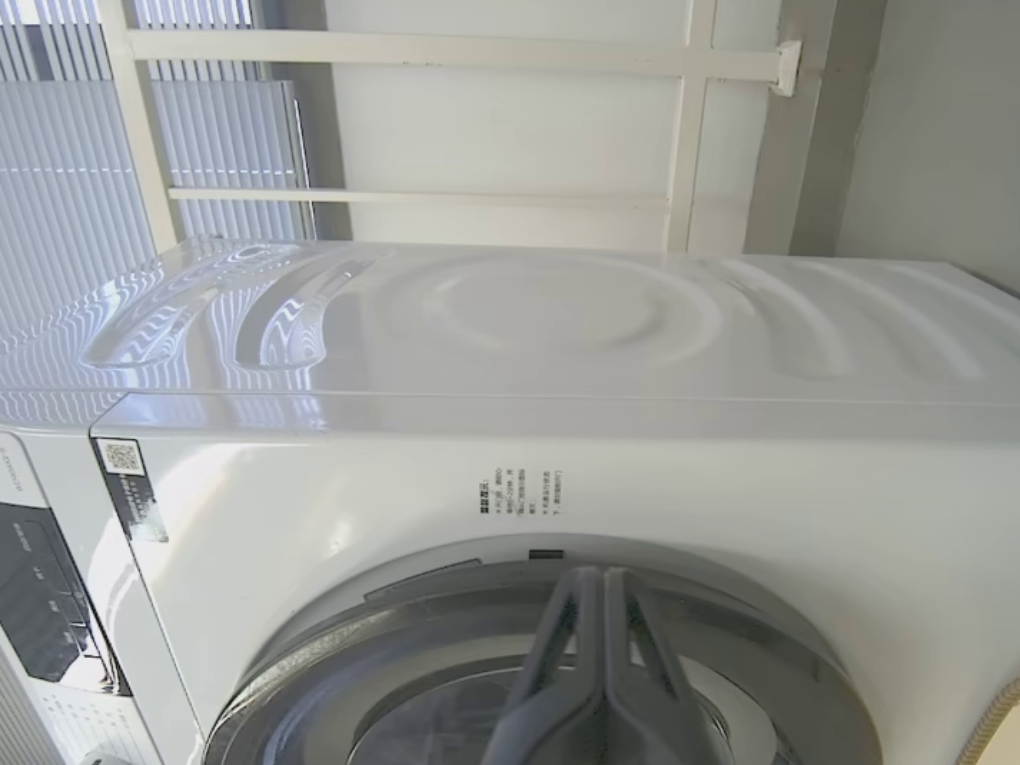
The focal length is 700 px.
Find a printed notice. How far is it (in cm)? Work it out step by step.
Pixel: (521, 492)
Endpoints: (478, 491), (565, 491)
Size in pixels = 565 − 478 = 87 px
Physical size ≈ 4.7 cm
Distance = focal length × physical size ÷ size in pixels = 700 × 4.7 ÷ 87 = 37.8 cm
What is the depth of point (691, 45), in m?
0.958
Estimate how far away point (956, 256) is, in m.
0.717
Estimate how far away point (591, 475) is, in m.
0.374
